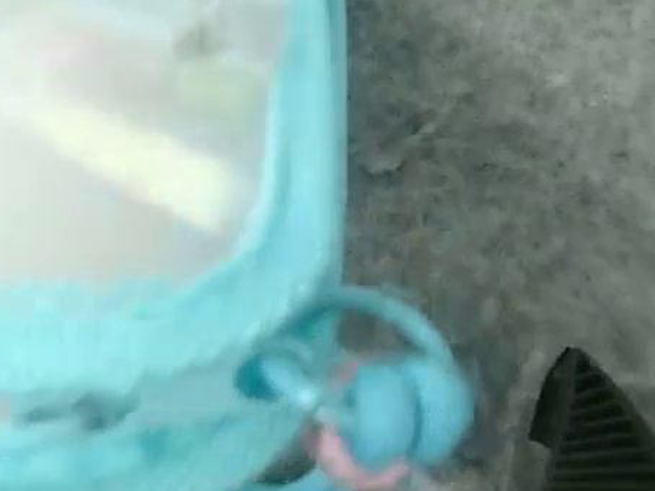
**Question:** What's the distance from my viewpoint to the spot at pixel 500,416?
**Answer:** ~15.2 centimeters

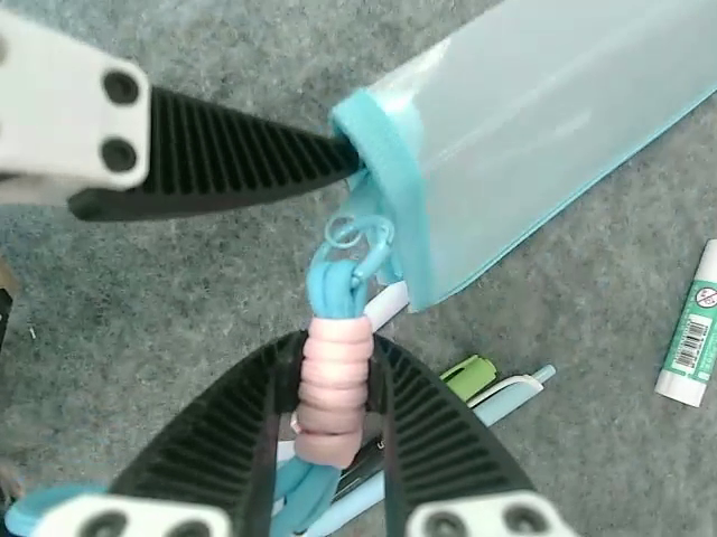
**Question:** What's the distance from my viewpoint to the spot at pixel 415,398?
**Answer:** ~10.5 centimeters

